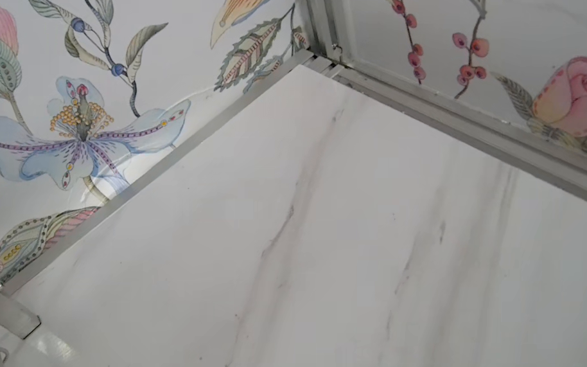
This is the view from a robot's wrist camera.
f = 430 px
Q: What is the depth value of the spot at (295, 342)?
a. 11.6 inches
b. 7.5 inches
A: a
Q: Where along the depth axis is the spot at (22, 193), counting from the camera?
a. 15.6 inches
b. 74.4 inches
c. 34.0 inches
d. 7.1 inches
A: a
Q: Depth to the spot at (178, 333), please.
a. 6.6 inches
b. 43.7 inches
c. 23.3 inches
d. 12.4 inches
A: d
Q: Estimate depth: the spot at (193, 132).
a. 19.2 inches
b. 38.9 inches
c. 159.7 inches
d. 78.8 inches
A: a
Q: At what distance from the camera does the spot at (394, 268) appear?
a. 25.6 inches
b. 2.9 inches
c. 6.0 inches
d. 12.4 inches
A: d
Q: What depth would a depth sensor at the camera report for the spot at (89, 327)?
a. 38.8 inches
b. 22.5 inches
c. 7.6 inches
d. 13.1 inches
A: d
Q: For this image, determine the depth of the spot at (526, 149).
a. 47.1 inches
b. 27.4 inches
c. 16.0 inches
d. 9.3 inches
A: c
